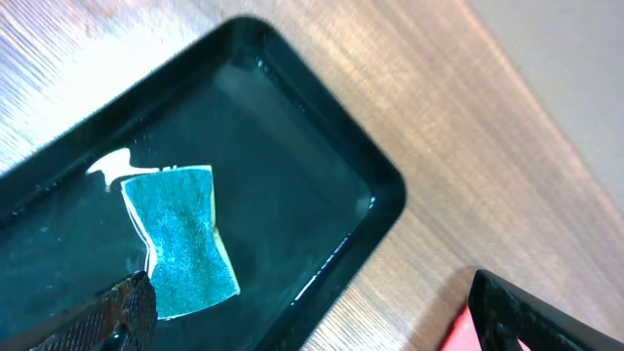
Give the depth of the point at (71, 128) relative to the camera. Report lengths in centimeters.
17.1 centimeters
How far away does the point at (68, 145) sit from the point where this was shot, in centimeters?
17.9 centimeters
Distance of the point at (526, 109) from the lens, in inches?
15.1 inches
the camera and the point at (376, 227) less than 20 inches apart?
yes
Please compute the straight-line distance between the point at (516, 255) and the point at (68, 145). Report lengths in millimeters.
407 millimeters
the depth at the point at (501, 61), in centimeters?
37.9 centimeters
